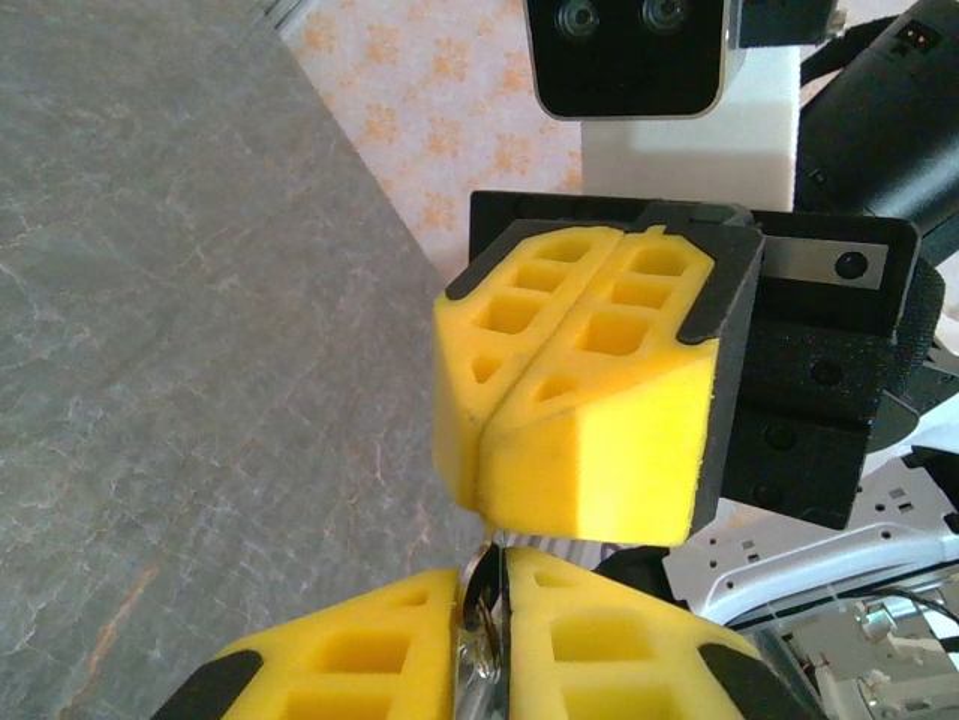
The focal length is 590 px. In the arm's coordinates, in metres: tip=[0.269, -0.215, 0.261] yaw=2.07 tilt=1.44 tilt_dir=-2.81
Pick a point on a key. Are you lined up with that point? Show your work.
Key: pixel (480, 621)
Where the gripper would land, going straight down: (479, 579)
Error right in the picture ≈ -0.003 m
Error up in the picture ≈ -0.009 m
Picture right, in the arm's axes = (cos(yaw), sin(yaw)) = (cos(2.07), sin(2.07)) = (-0.479, 0.878)
Picture up, in the arm's axes = (-sin(yaw), cos(yaw)) = (-0.878, -0.479)
Move = error right × picture right + error up × picture up = -0.003 × (-0.479, 0.878) + (-0.009) × (-0.878, -0.479) = (0.009, 0.002) m
New position = tip + move = (0.269, -0.215) + (0.009, 0.002) = (0.278, -0.213) m
Distance to move = √(0.009² + 0.002²) = 0.009 m
Lined up (within 0.02 m)? 0.009 < 0.02, so yes
